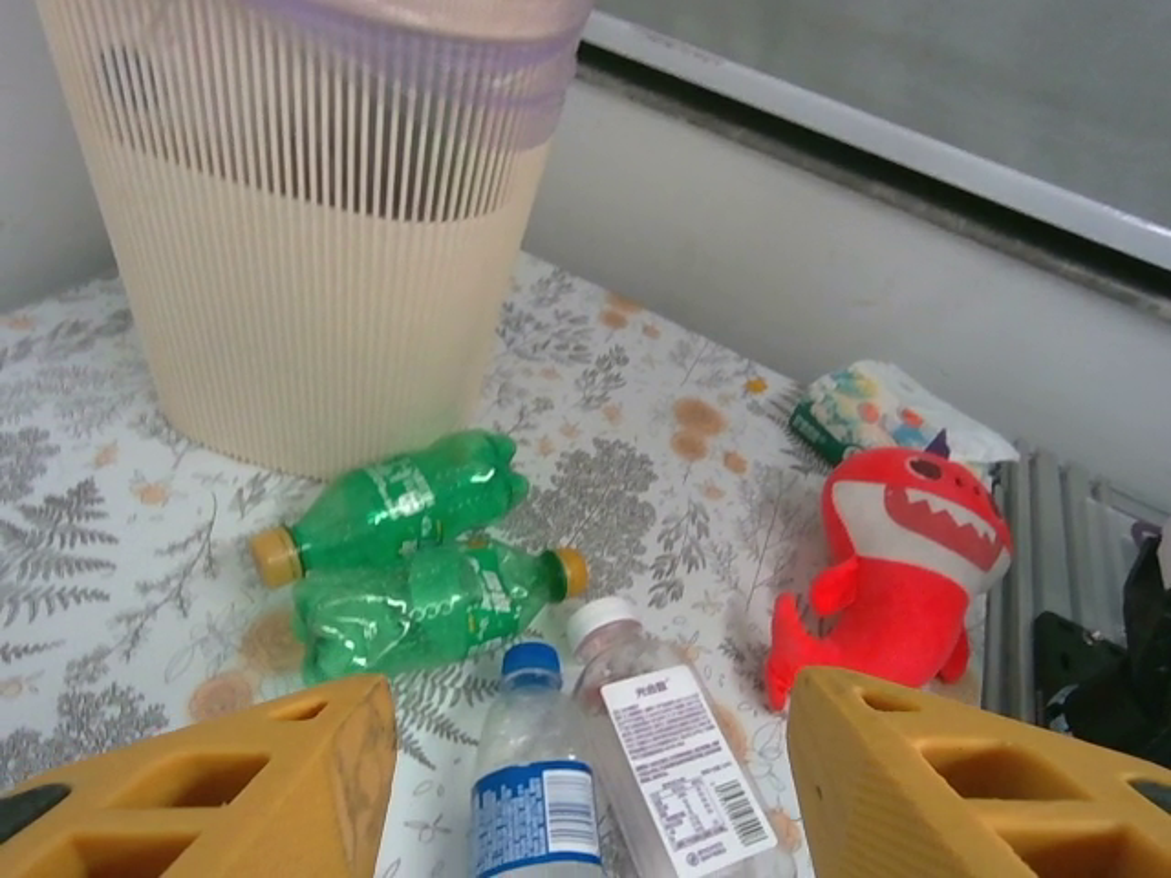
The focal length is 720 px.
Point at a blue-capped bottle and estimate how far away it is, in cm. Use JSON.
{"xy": [535, 813], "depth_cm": 29.3}
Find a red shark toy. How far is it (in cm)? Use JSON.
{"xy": [921, 544], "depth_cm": 43.2}
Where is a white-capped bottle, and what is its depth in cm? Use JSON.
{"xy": [685, 800], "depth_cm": 32.4}
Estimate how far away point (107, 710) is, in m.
0.332
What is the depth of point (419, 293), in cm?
36.8
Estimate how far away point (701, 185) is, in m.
0.766
